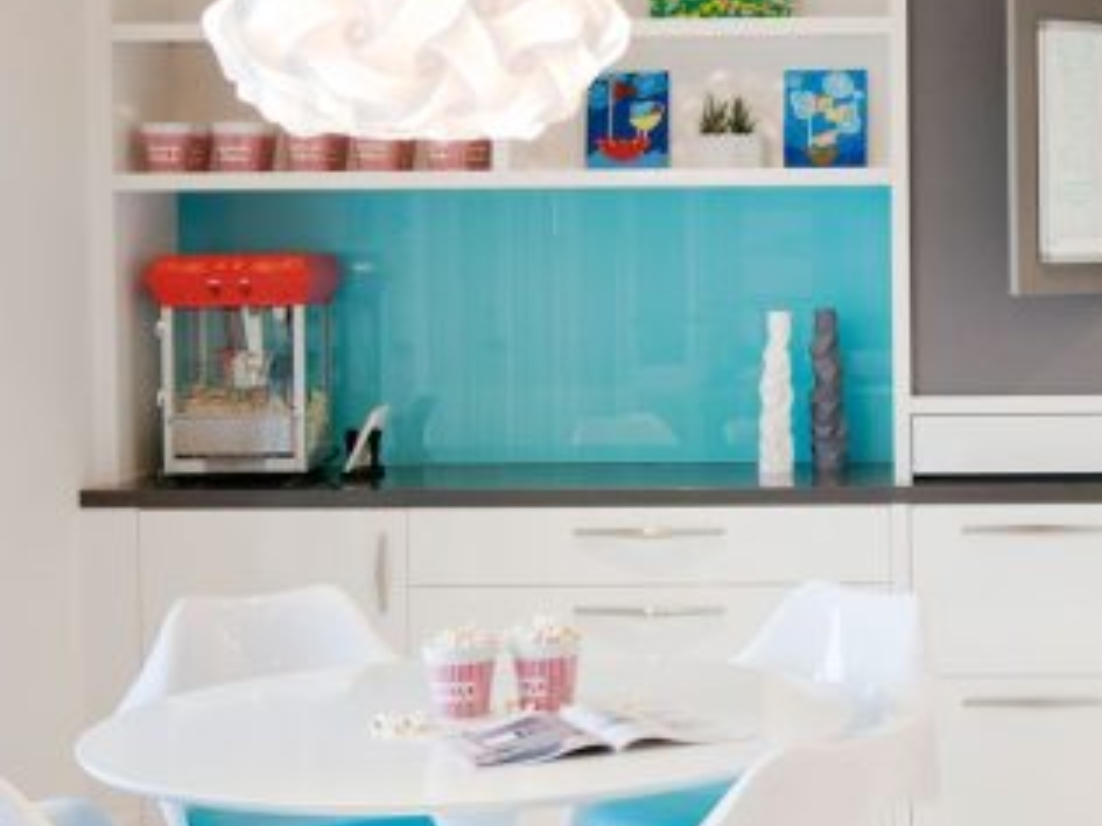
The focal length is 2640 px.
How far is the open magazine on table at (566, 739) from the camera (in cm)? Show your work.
Edge pixels: (459, 751), (691, 722)
Physical size ~ 32.8 cm
Apparent size = sqrt((691 - 459)**2 + (751 - 722)**2) = 234 px
Distance = focal length * physical size / apparent size = 2640 * 32.8 / 234 = 370.1 cm
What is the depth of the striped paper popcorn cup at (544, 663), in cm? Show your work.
Edge pixels: (545, 614), (545, 712)
Physical size ~ 14.5 cm
Apparent size = 712 - 614 = 98 px
Distance = focal length * physical size / apparent size = 2640 * 14.5 / 98 = 390.6 cm
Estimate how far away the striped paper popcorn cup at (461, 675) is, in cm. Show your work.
Edge pixels: (460, 629), (460, 722)
Physical size ~ 13.5 cm
Apparent size = 722 - 629 = 93 px
Distance = focal length * physical size / apparent size = 2640 * 13.5 / 93 = 383.2 cm
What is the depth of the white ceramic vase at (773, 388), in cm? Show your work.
Edge pixels: (776, 310), (775, 487)
Physical size ~ 39.3 cm
Apparent size = sqrt((776 - 775)**2 + (487 - 310)**2) = 177 px
Distance = focal length * physical size / apparent size = 2640 * 39.3 / 177 = 586.2 cm
